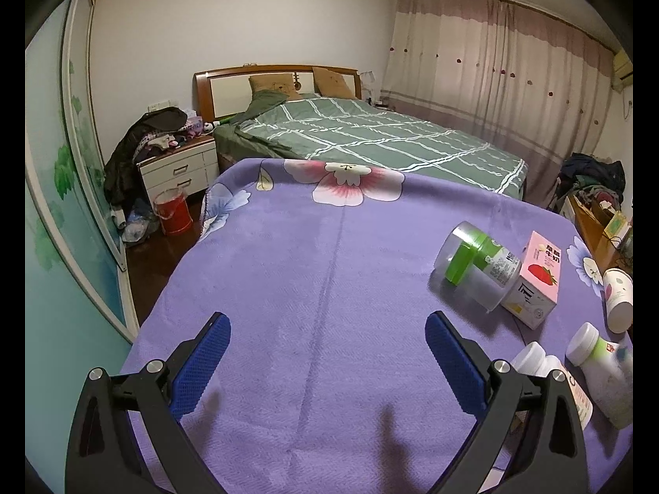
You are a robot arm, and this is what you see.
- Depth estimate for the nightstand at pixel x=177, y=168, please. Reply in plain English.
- The nightstand at pixel x=177, y=168 lies at roughly 4 ft from the camera.
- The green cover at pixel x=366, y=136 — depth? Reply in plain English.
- The camera is separated from the green cover at pixel x=366, y=136 by 4 ft.
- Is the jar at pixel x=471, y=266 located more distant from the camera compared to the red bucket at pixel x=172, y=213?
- nope
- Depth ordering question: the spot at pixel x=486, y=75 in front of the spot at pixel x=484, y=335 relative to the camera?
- nope
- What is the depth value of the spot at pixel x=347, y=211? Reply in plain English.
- The range from the camera to the spot at pixel x=347, y=211 is 1 ft.
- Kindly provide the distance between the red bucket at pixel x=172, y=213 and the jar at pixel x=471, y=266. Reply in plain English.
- The red bucket at pixel x=172, y=213 and the jar at pixel x=471, y=266 sit about 5 ft from each other.
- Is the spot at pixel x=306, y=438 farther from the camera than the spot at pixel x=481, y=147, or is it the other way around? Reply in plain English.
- Between the spot at pixel x=481, y=147 and the spot at pixel x=306, y=438, the one that lies farther from the camera is the spot at pixel x=481, y=147.
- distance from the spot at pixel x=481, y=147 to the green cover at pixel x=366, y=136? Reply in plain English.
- Going straight from the spot at pixel x=481, y=147 to the green cover at pixel x=366, y=136 covers 3 ft.
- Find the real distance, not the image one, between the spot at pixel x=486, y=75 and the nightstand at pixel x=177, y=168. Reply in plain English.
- The straight-line distance between the spot at pixel x=486, y=75 and the nightstand at pixel x=177, y=168 is 11 ft.
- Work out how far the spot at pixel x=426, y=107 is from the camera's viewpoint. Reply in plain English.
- In camera coordinates, the spot at pixel x=426, y=107 has a depth of 8 ft.
